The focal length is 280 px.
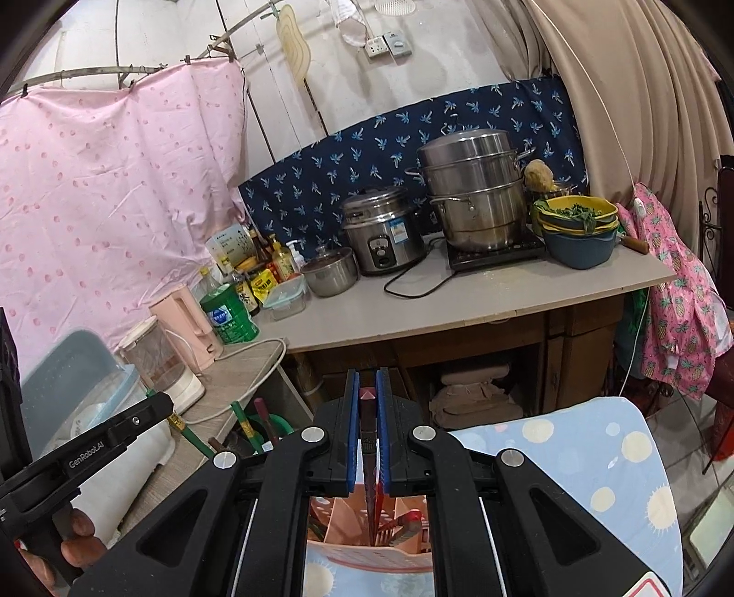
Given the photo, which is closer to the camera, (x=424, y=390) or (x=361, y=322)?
(x=361, y=322)

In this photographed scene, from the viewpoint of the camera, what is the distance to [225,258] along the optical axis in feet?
3.063

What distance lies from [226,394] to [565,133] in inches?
50.79

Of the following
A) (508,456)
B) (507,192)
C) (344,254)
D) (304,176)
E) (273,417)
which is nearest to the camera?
(508,456)

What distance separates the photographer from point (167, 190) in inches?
31.12

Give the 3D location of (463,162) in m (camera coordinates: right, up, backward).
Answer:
(0.231, 0.358, -0.606)

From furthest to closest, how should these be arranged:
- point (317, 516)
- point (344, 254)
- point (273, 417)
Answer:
point (344, 254) → point (273, 417) → point (317, 516)

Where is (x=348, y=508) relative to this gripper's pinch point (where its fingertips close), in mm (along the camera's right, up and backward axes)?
(-22, -170, -114)

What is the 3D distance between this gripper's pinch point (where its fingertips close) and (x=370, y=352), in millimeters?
694

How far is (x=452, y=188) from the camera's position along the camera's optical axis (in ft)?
2.166

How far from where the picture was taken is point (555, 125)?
0.672 m

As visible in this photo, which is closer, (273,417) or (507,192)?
(507,192)

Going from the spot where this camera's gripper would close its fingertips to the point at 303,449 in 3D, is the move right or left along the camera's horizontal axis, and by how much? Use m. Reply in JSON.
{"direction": "left", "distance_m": 0.019}

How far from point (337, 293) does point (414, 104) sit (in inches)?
29.22

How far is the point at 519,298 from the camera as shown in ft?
1.865

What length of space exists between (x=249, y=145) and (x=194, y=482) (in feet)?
4.715

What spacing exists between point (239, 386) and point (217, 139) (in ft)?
3.341

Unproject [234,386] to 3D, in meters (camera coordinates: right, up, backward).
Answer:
(-0.310, -0.180, -0.589)

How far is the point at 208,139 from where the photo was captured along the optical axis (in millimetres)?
877

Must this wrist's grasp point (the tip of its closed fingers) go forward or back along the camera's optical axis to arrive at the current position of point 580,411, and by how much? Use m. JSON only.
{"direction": "forward", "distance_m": 0.185}

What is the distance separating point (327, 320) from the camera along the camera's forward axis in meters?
0.788

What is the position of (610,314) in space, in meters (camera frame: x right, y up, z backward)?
(0.683, -0.015, -0.590)

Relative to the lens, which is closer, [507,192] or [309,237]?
[507,192]

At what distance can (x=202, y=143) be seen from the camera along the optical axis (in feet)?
2.785

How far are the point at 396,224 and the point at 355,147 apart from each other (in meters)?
0.399

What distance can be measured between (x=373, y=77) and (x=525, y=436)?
1263 millimetres

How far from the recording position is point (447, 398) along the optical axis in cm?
107.7
